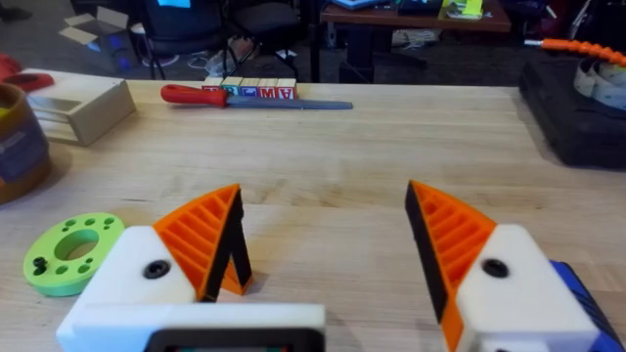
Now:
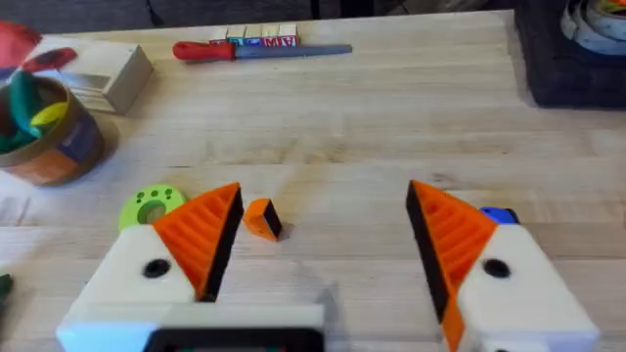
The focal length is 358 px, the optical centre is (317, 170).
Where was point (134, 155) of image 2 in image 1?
[82, 185]
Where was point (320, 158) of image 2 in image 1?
[310, 201]
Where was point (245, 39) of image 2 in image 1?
[240, 88]
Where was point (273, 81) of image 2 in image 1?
[264, 127]
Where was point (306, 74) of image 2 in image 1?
[302, 123]
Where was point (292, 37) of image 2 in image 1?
[291, 90]
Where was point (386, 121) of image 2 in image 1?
[391, 169]
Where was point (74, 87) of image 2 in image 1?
[38, 109]
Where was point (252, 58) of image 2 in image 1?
[245, 106]
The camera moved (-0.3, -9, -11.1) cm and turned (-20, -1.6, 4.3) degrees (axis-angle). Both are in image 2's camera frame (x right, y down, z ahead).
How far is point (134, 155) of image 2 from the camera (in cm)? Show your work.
Same point in image 1: (82, 185)
Lens distortion: small
Without the rotation = (82, 185) rotated by (20, 1.6, -4.3) degrees = (84, 76)
Parallax in y = 76 - 155 = -79 px
Pixels from centre = 76 - 170 = -94 px
Depth = (focal length * move down - pixels from centre * move ahead) / parallax = (358 * (-9) - (-94) * (-11.1)) / (-79) = (-3222 - 1043.4) / (-79) = -4265.4 / (-79) = 54.0 cm
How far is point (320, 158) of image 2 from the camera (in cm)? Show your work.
Same point in image 1: (310, 201)
Lens distortion: small
Without the rotation = (310, 201) rotated by (20, 1.6, -4.3) degrees = (318, 74)
Parallax in y = 74 - 158 = -84 px
Pixels from centre = 74 - 170 = -96 px
Depth = (focal length * move down - pixels from centre * move ahead) / parallax = (358 * (-9) - (-96) * (-11.1)) / (-84) = (-3222 - 1065.6) / (-84) = -4287.6 / (-84) = 51.0 cm
